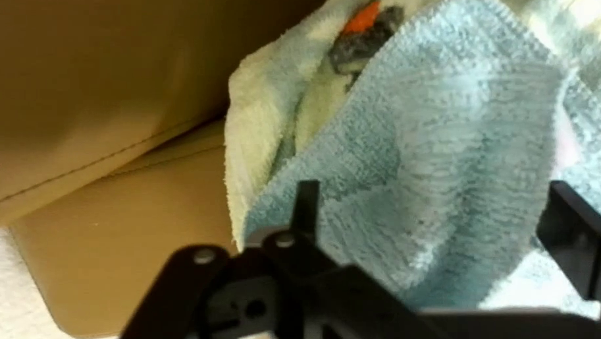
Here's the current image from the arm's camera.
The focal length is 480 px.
Let me know the depth of the surface at (x=323, y=37). I need it in inches. Answer in JSON.
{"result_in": 7.9}
Looking at this photo, what's the depth of the surface at (x=209, y=283), in inches? Answer in JSON.
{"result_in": 4.2}
which one closer to camera, the surface at (x=300, y=277) or the surface at (x=401, y=231)? Answer in JSON.
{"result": "surface at (x=300, y=277)"}
Who's farther from the camera here, the surface at (x=438, y=75) or the surface at (x=178, y=212)? Answer in JSON.
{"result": "surface at (x=178, y=212)"}
For this image, determine the depth of the surface at (x=548, y=181). I need it in inches. Answer in JSON.
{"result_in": 5.8}
